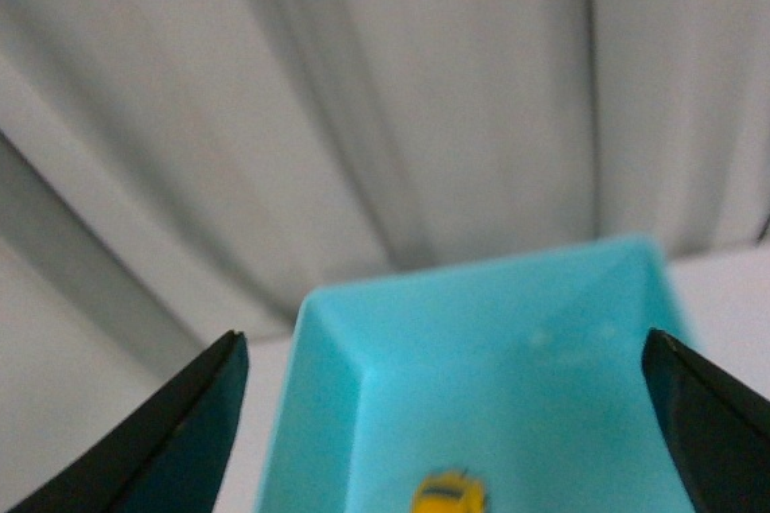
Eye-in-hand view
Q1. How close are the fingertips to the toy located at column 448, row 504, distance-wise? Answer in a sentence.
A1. The distance separating the toy located at column 448, row 504 from the fingertips is 24.5cm.

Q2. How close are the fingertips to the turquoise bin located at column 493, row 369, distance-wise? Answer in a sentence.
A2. The distance separating the turquoise bin located at column 493, row 369 from the fingertips is 31.8cm.

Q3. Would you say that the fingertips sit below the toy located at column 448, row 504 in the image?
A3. No.

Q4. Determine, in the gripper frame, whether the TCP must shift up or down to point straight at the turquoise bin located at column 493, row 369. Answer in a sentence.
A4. In the gripper's frame, pointing straight at the turquoise bin located at column 493, row 369 requires the gripper to move down.

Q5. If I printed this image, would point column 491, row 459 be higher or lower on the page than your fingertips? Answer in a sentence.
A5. Point column 491, row 459 is lower in the image.

